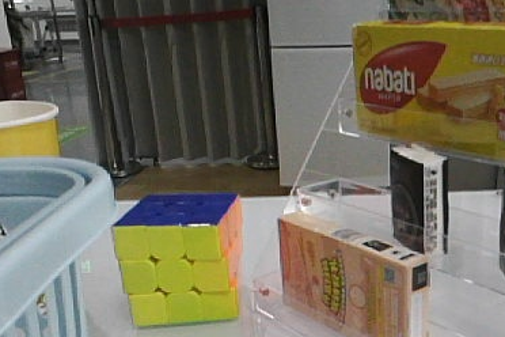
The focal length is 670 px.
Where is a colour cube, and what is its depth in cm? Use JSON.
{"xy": [175, 241], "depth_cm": 54.6}
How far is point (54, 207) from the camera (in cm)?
28.8
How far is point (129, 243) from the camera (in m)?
0.547
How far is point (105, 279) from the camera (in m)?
0.664
